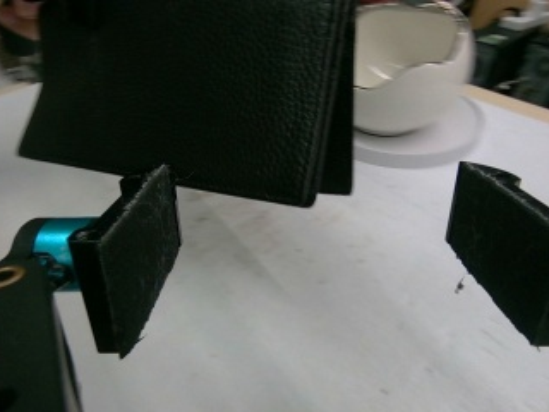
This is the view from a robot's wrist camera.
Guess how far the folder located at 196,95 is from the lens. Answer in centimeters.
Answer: The folder located at 196,95 sits about 14.7 centimeters away.
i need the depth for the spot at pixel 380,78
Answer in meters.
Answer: The depth is 0.378 meters.
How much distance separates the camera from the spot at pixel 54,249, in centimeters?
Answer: I'd estimate 7.9 centimeters.
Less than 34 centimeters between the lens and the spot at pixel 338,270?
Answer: yes
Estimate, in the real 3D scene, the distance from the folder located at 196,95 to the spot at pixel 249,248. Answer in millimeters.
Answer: About 145 millimeters.
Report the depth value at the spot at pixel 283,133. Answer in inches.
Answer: 5.2 inches from the camera.
